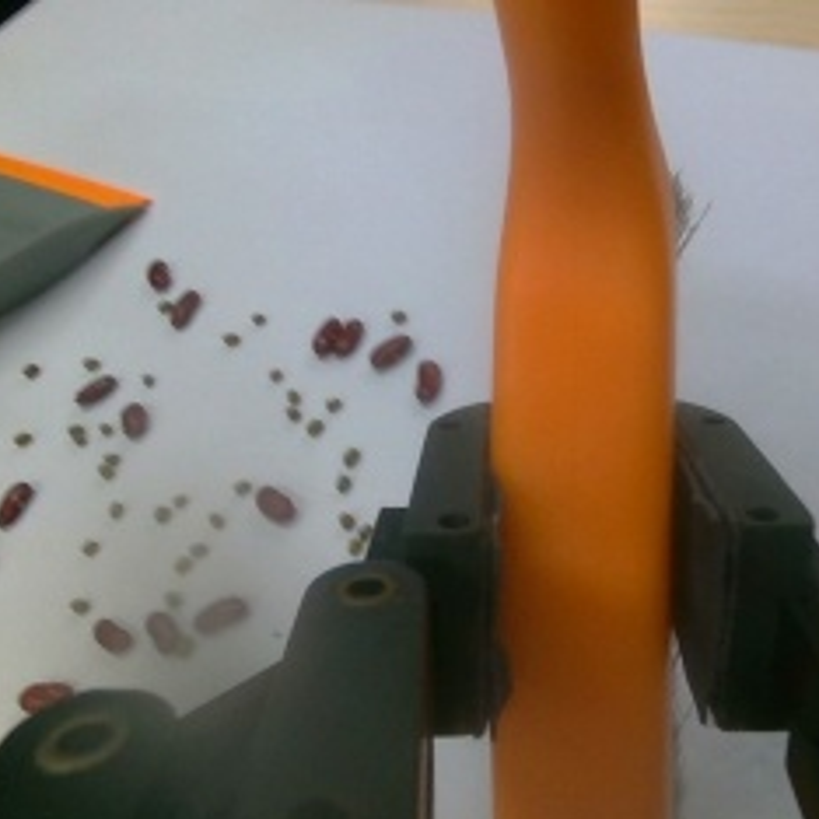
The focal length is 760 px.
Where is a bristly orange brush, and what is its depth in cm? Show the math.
Location: (582, 362)
Edges: (491, 419), (670, 420)
Span in pixels = √((670 − 491)² + (420 − 419)²) = 179 px
Physical span ≈ 2.1 cm
Distance from the camera = focal length × physical span / span in pixels = 760 × 2.1 / 179 = 8.9 cm
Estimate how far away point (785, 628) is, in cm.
7.5
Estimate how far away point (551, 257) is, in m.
0.089
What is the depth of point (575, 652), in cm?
8.7
